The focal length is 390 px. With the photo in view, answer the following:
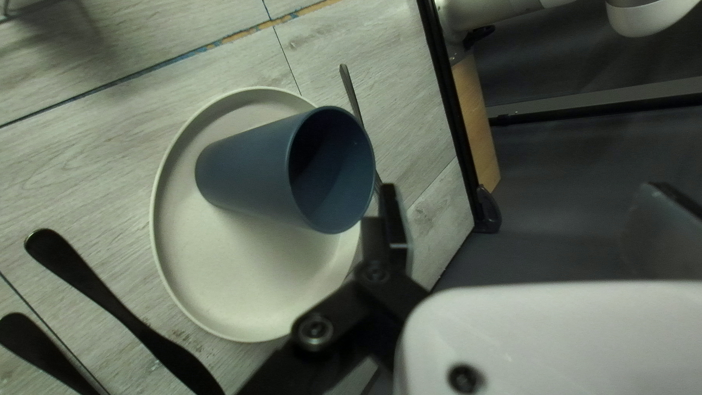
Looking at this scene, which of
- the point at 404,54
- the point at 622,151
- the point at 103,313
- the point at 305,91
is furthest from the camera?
the point at 622,151

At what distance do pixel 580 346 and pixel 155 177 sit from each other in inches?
13.13

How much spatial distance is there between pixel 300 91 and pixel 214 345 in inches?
10.99

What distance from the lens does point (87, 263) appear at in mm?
299

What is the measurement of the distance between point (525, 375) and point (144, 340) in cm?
34.1

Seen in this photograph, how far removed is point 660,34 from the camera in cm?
73.9

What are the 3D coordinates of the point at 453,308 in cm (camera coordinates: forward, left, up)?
(8.1, -2.2, -2.3)

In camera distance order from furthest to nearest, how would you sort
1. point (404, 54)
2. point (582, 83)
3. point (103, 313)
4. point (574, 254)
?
point (582, 83) > point (574, 254) > point (404, 54) > point (103, 313)

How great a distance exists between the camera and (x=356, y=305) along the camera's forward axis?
106 mm

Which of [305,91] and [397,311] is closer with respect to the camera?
[397,311]

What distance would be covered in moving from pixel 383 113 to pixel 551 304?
0.497m

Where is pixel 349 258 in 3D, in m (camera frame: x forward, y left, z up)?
(0.478, -0.004, -0.075)

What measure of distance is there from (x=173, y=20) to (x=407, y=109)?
1.166 feet

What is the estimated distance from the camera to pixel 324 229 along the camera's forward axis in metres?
0.275

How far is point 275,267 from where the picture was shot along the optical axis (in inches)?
16.60

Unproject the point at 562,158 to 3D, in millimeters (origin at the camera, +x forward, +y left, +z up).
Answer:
(817, -445, 77)

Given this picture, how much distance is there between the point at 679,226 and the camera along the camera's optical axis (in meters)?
0.124

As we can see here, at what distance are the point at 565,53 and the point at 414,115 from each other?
0.475 metres

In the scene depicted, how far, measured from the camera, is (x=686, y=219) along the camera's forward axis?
0.405ft

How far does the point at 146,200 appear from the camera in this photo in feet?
1.079

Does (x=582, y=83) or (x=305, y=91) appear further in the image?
(x=582, y=83)

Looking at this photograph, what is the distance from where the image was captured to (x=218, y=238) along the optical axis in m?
0.374

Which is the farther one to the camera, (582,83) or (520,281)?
(582,83)
